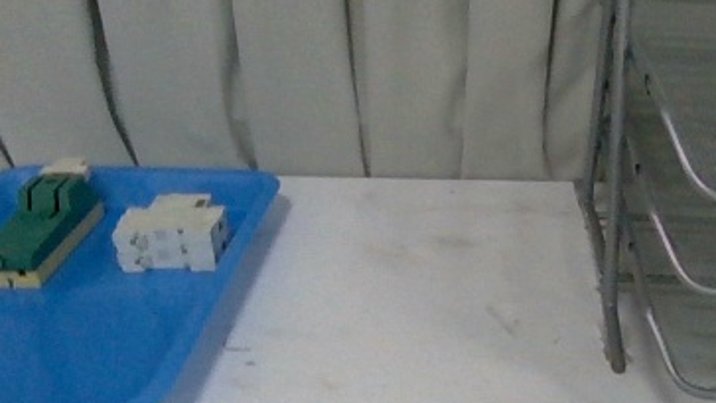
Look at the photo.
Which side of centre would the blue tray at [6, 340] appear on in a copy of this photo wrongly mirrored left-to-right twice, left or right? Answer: Left
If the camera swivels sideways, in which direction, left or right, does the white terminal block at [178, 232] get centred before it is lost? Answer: Left
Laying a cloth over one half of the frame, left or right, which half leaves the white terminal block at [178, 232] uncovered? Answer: Right
